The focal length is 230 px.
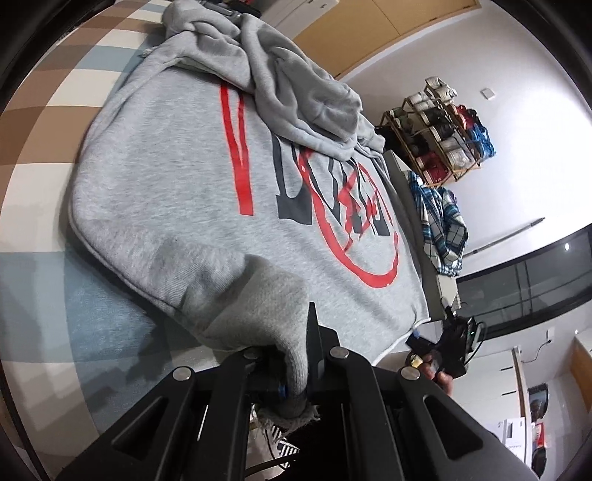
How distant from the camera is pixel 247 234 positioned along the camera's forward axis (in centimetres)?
16.8

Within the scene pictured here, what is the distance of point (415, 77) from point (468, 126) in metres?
0.761

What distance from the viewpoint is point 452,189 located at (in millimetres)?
1263

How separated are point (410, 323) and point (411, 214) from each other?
0.789ft

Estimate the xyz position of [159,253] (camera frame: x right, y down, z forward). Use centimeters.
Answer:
(-6.6, 0.0, 9.8)

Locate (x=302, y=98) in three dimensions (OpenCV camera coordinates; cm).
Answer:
(0.9, -18.3, 22.4)

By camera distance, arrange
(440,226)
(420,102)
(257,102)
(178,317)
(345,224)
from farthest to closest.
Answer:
(420,102) → (440,226) → (345,224) → (257,102) → (178,317)

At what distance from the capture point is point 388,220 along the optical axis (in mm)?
391

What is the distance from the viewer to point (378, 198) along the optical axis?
386mm

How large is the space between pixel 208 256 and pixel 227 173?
95 mm

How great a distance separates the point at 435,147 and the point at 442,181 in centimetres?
21.9

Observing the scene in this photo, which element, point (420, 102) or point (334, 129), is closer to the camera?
point (334, 129)

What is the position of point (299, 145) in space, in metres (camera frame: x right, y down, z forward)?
(0.005, -0.129, 0.254)

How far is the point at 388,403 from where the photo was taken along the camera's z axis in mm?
63

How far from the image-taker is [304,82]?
0.212m

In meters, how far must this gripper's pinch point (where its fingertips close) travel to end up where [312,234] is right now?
0.107

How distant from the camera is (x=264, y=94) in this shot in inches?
8.16

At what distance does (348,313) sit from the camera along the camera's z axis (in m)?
0.224

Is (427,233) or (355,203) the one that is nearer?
(355,203)

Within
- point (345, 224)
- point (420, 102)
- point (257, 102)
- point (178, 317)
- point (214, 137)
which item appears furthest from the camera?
point (420, 102)

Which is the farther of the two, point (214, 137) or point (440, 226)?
point (440, 226)

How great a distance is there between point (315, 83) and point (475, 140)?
4.401ft

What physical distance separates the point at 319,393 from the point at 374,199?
35.5cm

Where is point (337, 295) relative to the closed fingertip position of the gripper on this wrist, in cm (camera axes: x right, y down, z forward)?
(4.2, 0.7, 8.9)

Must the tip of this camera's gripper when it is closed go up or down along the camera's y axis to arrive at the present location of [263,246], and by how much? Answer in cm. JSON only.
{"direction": "up", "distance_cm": 4.0}

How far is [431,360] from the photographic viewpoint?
356mm

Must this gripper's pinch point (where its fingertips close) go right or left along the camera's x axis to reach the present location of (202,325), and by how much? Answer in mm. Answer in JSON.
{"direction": "left", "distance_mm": 43}
